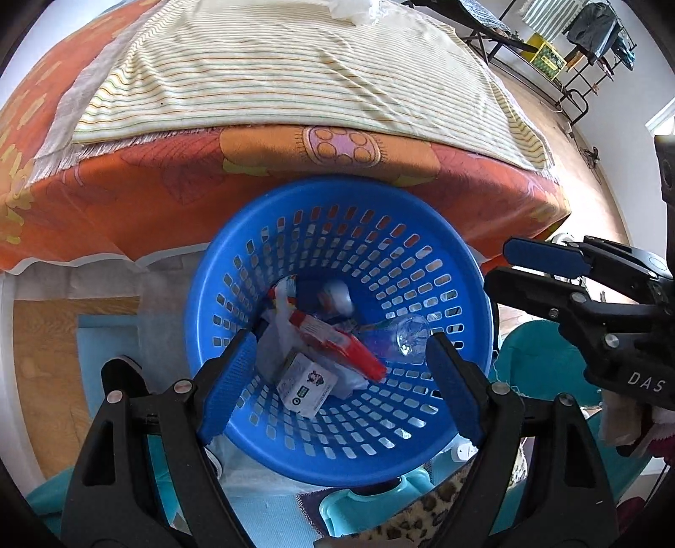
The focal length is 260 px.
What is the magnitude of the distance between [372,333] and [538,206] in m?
0.27

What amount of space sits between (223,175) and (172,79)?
104 mm

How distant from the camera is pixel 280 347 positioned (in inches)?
14.20

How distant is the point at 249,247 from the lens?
8.52 inches

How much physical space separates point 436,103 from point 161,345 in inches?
19.75

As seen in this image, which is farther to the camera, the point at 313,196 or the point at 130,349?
the point at 130,349

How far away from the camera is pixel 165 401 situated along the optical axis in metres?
0.06

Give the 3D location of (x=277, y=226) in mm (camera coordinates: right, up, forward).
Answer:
(-55, 36, 228)

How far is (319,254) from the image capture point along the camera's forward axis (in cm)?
34.1

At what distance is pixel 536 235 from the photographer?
0.33m

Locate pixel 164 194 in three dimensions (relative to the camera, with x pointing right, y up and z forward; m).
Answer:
(-0.132, 0.054, 0.161)

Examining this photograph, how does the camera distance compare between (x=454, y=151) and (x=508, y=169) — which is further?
(x=508, y=169)

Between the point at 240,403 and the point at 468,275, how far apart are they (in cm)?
22.9

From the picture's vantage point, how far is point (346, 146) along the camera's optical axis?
160 mm

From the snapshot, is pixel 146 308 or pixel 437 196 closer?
pixel 437 196

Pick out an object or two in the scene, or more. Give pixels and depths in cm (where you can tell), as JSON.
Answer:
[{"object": "blue perforated basket", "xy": [380, 219], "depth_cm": 25.4}, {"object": "red-and-white packet", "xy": [338, 342], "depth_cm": 29.1}, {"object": "small white box", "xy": [308, 390], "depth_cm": 26.6}, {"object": "leopard-print fabric", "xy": [422, 514]}]

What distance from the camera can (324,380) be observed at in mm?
272

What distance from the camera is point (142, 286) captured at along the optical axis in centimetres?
35.8
